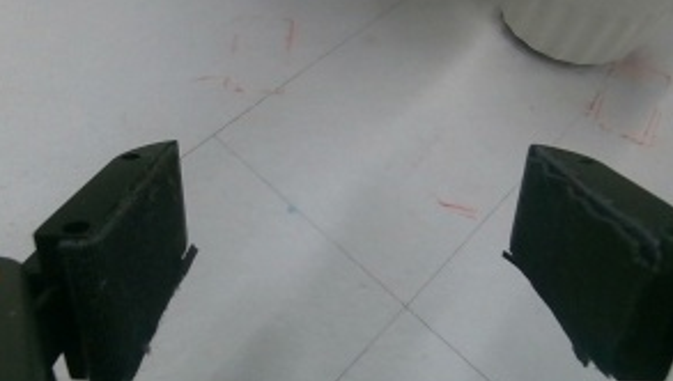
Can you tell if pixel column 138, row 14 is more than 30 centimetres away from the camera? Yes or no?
No.
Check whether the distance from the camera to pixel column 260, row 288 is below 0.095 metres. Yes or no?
No.
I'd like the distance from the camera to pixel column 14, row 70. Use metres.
0.194
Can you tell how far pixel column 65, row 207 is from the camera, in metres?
0.080
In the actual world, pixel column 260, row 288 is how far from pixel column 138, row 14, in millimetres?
137
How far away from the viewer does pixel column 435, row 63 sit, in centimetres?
21.3
